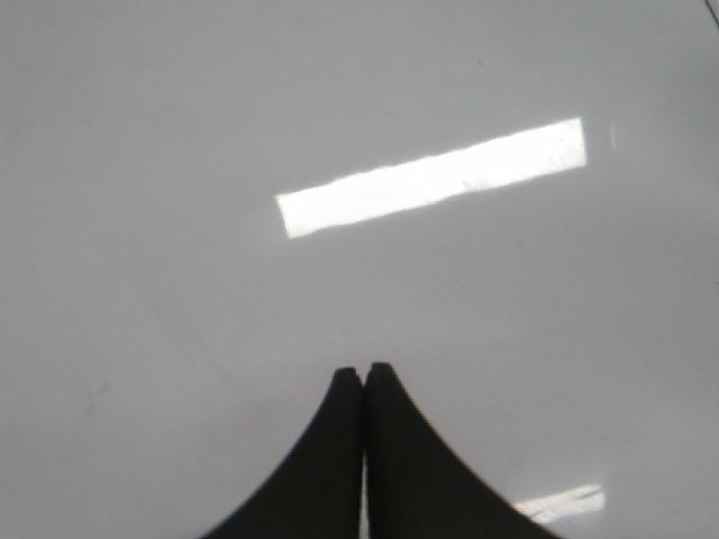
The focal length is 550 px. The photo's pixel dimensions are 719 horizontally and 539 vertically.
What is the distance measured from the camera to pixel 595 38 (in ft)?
0.74

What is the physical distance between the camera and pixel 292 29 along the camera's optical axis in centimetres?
25.7

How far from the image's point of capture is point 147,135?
0.25 metres

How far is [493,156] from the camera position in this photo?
22.0 cm

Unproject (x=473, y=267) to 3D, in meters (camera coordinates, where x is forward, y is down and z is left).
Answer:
(0.205, 0.004, -0.041)

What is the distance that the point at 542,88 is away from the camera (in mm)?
227

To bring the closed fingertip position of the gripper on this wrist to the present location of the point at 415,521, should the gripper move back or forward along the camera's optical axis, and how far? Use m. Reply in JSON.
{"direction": "back", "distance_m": 0.055}

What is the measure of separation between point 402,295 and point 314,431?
0.12m

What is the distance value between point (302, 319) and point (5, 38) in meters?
0.22

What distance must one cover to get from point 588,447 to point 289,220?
0.14 m

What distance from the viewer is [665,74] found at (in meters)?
0.21

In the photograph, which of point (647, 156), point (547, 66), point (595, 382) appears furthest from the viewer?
point (547, 66)

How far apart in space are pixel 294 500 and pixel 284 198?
0.563ft

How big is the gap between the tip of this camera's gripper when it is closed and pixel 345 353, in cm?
8.6

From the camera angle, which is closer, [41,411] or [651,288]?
[651,288]

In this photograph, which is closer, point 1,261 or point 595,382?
point 595,382

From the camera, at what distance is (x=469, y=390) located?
0.19 meters

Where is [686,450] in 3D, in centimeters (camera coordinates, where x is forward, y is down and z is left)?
(17.4, 6.1, -10.1)

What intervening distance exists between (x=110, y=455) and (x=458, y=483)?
0.18m

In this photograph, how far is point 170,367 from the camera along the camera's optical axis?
0.702 feet

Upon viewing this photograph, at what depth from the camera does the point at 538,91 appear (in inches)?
8.92

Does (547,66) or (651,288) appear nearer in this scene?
(651,288)

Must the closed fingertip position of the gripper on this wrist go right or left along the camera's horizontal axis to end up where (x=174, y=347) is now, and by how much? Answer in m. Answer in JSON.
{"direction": "left", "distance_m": 0.075}

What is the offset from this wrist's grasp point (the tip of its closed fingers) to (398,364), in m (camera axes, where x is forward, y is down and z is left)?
(0.082, 0.007, -0.012)

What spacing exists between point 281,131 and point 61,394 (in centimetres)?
13.9

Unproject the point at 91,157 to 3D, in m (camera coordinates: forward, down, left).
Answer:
(0.251, -0.045, 0.123)

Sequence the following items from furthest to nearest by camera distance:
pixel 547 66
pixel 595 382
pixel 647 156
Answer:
pixel 547 66, pixel 647 156, pixel 595 382
